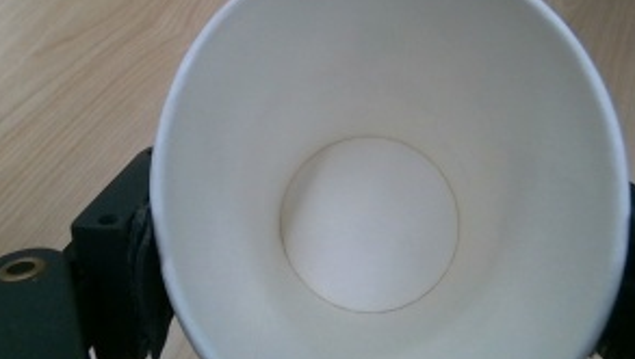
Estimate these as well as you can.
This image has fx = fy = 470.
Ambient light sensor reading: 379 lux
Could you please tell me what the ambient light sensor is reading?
The ambient light sensor is reading 379 lux.

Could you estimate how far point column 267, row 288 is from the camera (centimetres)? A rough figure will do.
10 centimeters.

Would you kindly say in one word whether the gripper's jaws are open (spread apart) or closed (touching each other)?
Open

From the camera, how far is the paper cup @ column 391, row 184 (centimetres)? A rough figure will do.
13 centimeters.

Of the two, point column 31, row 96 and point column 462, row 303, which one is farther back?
Point column 31, row 96.

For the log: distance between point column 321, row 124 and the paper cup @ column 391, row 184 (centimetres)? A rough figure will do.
3 centimeters.

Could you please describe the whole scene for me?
The camera looks down into an empty white paper cup, with its round base visible inside. Black gripper parts can be seen on the left and right sides of the cup. Behind it is a light brown surface with a wood grain.

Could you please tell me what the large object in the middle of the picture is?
A white paper cup

